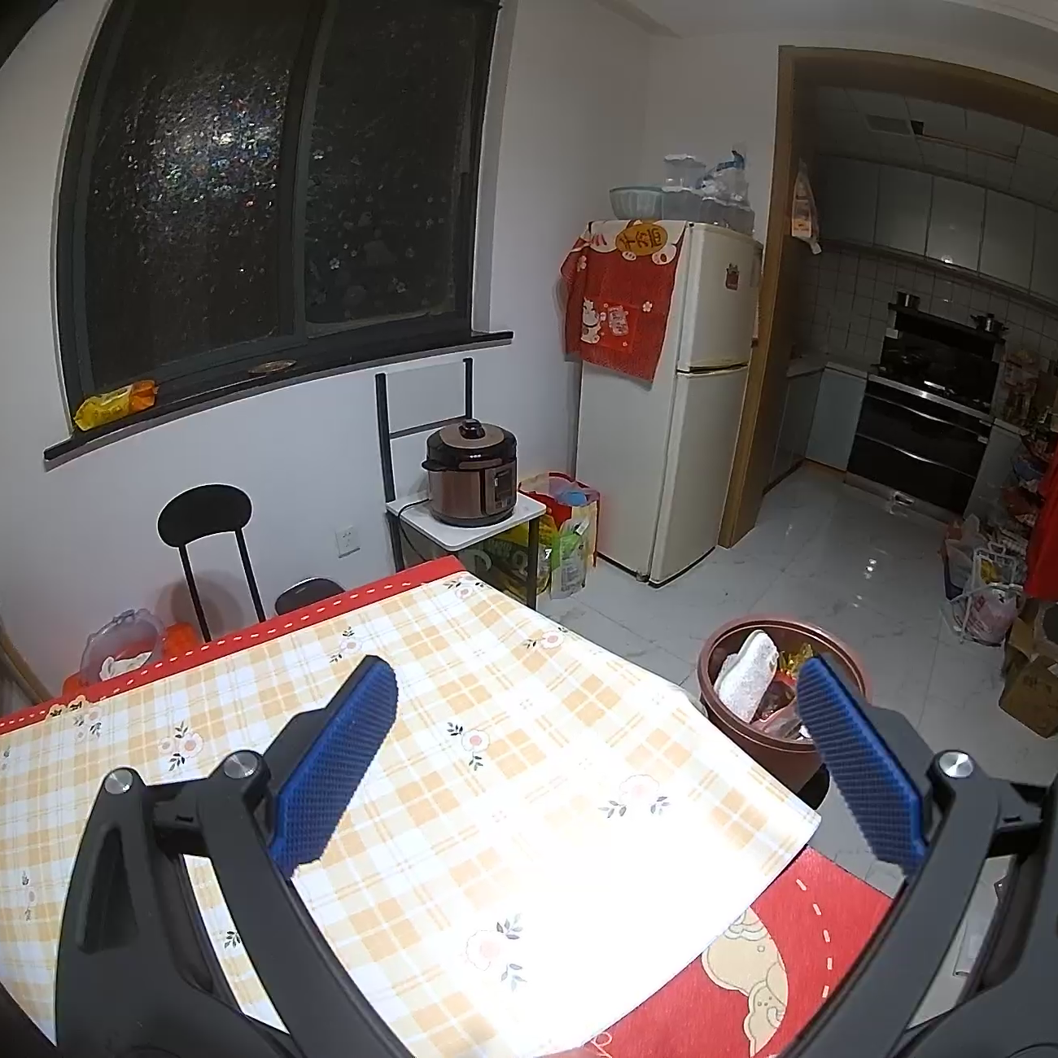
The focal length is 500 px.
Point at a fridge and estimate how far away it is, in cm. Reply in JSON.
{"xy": [654, 449], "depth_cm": 177.1}
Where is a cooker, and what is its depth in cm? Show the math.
Location: (469, 465)
Edges: (469, 418), (469, 526)
Span in the image = 526 - 418 = 108 px
True span ≈ 31.9 cm
Distance = focal length * true span / span in the image = 500 * 31.9 / 108 = 147.7 cm
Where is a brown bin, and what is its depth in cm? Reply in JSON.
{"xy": [794, 762], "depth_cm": 55.1}
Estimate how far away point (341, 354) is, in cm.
132.0
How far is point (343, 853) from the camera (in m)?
0.340
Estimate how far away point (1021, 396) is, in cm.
229.1
